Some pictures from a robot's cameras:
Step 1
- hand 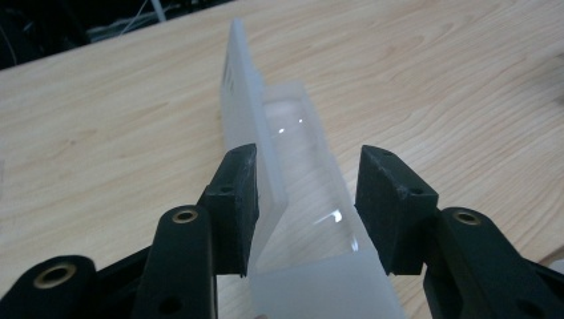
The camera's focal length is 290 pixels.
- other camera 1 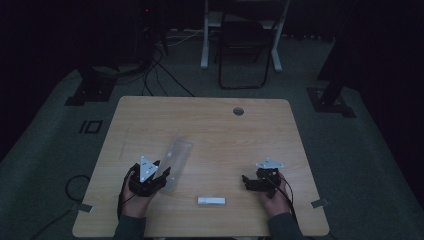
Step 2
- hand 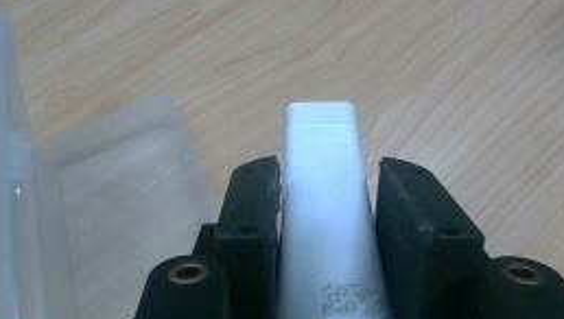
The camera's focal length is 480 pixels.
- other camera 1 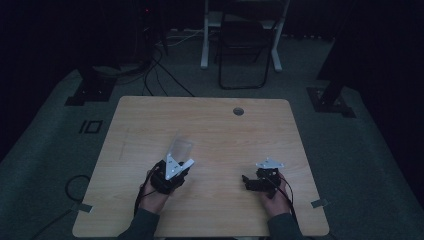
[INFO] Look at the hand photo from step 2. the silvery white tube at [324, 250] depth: 0.092 metres
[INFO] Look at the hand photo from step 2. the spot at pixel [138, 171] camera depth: 0.238 metres
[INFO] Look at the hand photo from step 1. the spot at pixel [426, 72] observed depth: 0.293 metres
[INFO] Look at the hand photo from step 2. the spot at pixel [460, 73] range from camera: 0.247 metres
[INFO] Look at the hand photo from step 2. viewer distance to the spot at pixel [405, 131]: 0.228 metres
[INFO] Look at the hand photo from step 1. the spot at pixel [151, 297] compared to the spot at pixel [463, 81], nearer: the spot at pixel [151, 297]
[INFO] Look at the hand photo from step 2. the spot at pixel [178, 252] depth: 0.205 metres
